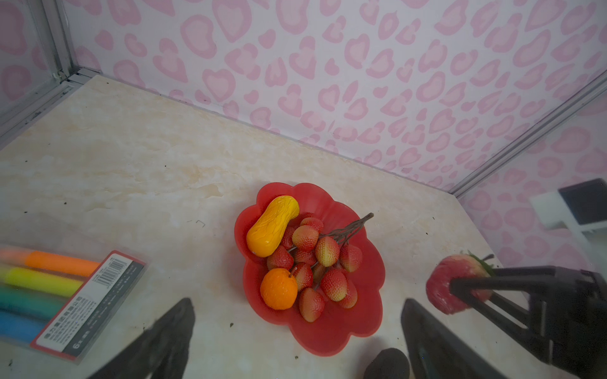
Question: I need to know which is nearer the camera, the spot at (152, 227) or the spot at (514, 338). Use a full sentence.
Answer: Weighing the spot at (152, 227) against the spot at (514, 338) for camera distance, the nearer is the spot at (514, 338).

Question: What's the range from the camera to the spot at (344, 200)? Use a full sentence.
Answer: From the lens, the spot at (344, 200) is about 51.4 centimetres away.

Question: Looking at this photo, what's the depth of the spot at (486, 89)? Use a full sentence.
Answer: The range from the camera to the spot at (486, 89) is 56.3 centimetres.

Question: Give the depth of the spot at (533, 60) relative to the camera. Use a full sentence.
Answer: The distance from the camera to the spot at (533, 60) is 52.0 centimetres.

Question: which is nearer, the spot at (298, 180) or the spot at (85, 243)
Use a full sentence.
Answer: Looking at the spot at (298, 180) and the spot at (85, 243), what sits nearer the lens is the spot at (85, 243).

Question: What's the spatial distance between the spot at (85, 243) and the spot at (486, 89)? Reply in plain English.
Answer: Straight-line distance, the spot at (85, 243) to the spot at (486, 89): 87.6 centimetres.

